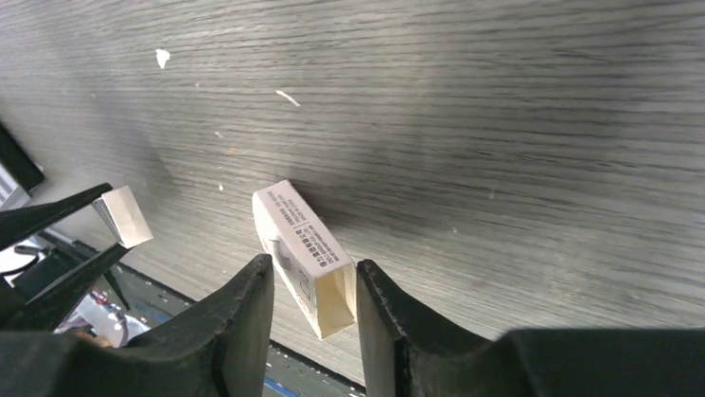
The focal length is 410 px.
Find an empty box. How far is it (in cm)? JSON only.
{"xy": [304, 255], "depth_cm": 13.3}
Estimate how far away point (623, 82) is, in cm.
8.1
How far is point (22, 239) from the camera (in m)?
0.199
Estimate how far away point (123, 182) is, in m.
0.271
